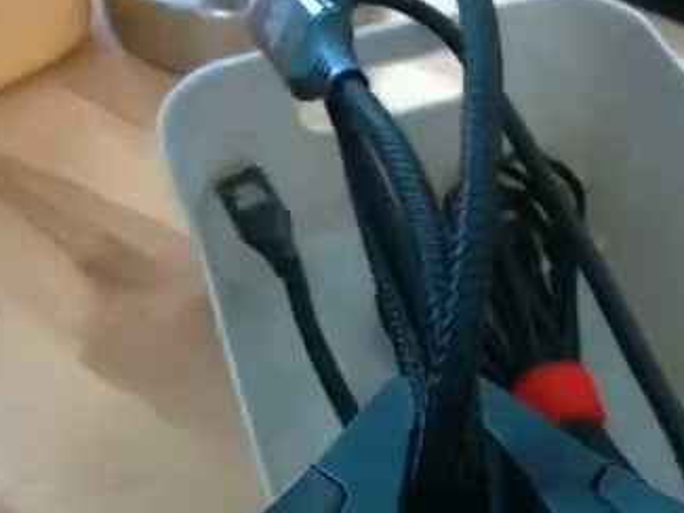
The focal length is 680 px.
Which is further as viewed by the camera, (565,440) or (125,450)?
(125,450)

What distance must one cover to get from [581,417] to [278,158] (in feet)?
0.365

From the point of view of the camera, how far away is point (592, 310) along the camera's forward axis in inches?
8.91

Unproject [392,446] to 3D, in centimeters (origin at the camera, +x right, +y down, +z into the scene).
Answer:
(0.6, 2.2, 7.8)

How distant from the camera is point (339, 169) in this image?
21.8cm

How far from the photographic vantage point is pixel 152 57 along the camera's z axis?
0.297 metres

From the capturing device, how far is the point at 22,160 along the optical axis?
27.4 centimetres

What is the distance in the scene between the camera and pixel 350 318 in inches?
8.87

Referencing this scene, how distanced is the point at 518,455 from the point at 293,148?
0.467 ft

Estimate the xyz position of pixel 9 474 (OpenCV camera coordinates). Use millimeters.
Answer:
(-99, 65, 206)

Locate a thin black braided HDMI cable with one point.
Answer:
[403,240]

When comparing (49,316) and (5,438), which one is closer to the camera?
(5,438)

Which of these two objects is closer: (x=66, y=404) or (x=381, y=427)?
(x=381, y=427)

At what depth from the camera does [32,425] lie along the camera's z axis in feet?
0.704

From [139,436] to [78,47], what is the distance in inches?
7.11

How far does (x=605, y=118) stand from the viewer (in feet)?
0.712

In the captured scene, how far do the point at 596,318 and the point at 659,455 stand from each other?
0.159ft

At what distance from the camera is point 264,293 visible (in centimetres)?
23.1
